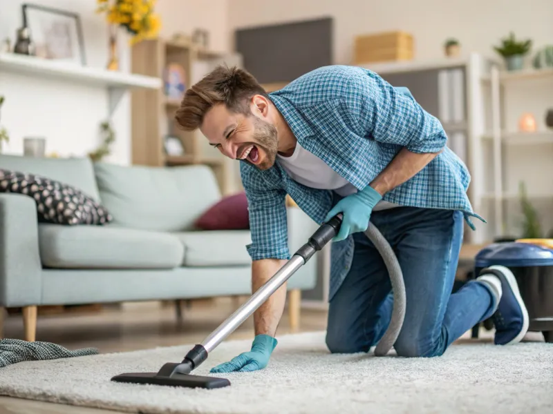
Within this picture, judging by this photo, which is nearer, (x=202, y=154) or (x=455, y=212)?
(x=455, y=212)

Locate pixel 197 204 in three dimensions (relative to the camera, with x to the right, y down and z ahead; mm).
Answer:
(-404, -12, 4113)

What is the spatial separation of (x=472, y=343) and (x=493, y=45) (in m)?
3.61

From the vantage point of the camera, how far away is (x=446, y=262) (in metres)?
2.23

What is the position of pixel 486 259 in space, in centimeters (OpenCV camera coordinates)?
(69, 17, 266)

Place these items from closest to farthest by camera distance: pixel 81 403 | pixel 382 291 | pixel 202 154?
pixel 81 403
pixel 382 291
pixel 202 154

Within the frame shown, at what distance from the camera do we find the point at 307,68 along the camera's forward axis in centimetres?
644

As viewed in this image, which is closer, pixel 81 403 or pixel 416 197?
pixel 81 403

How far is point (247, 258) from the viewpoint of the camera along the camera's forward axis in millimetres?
3602

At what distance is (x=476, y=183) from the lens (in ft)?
18.3

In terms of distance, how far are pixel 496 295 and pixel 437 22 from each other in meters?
3.95

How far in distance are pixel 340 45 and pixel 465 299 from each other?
4.33m

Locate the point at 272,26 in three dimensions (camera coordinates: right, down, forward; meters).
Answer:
(-0.04, -1.49, 6.66)

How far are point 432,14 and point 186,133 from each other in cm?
205

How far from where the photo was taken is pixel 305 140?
6.40 ft

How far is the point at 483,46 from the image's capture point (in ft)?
19.3

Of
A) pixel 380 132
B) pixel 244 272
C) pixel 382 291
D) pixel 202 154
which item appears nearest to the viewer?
pixel 380 132

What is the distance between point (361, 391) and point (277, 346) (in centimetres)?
111

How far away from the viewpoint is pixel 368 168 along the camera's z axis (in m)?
2.00

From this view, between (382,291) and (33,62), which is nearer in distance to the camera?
(382,291)

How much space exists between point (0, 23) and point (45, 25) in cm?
31

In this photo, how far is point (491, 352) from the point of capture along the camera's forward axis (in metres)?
2.38

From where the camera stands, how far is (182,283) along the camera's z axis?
337 cm
